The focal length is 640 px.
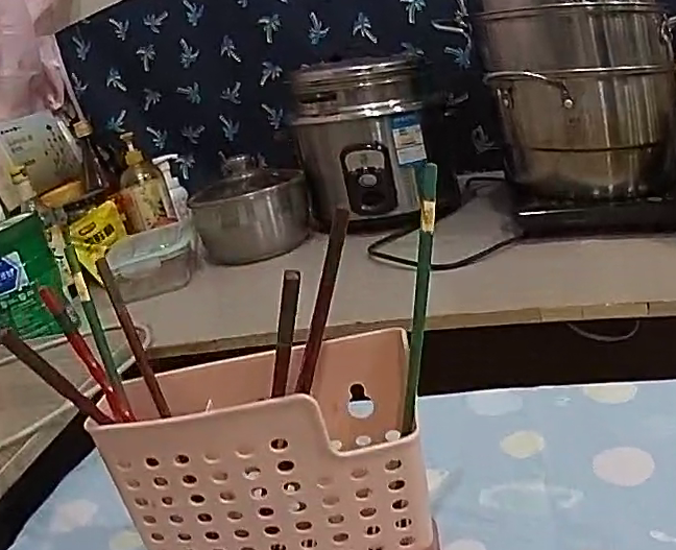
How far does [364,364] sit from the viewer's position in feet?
1.254

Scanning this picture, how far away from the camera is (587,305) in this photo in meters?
0.628

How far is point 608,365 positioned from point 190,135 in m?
0.943

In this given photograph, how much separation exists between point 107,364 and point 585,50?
66.4 cm

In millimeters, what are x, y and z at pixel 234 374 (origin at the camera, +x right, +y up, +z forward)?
(-63, -60, 387)

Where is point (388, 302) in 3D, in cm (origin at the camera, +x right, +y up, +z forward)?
(5.6, -2.9, 71.9)

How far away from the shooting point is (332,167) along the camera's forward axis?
0.960 meters

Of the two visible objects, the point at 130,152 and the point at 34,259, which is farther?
the point at 130,152

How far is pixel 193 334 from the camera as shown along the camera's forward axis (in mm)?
759

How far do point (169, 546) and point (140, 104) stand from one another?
111.7 centimetres

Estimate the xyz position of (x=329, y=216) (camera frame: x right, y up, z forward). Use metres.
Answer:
(-0.012, 0.091, 1.003)

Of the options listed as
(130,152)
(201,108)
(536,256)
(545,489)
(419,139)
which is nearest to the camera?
(545,489)

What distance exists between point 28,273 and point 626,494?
0.756 m

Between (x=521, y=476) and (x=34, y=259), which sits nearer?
(x=521, y=476)

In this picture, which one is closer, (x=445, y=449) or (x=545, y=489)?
(x=545, y=489)

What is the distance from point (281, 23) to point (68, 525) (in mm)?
974

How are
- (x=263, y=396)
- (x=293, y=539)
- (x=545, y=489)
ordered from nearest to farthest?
1. (x=293, y=539)
2. (x=263, y=396)
3. (x=545, y=489)

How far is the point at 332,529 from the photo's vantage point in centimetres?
34.9

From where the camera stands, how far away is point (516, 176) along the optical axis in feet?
2.944

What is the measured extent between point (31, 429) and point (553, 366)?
0.558m

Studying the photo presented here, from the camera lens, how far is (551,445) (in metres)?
0.469

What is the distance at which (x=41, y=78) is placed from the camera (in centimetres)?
120.9

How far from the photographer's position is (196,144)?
132.5 cm
